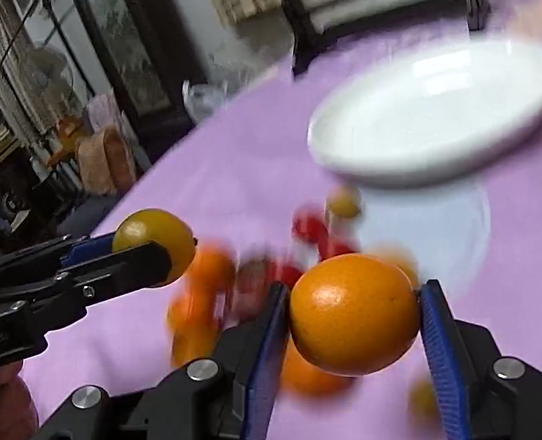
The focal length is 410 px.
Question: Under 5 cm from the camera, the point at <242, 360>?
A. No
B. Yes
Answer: A

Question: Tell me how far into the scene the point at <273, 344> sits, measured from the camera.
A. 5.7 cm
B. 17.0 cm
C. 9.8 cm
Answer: C

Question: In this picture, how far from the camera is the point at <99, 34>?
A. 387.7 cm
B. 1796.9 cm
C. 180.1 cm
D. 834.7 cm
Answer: C

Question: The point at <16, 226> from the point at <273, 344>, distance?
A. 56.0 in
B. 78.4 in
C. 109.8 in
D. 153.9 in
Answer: D

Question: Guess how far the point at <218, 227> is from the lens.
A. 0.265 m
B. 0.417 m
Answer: B

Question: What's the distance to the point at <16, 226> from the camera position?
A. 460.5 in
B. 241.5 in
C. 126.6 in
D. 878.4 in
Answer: C

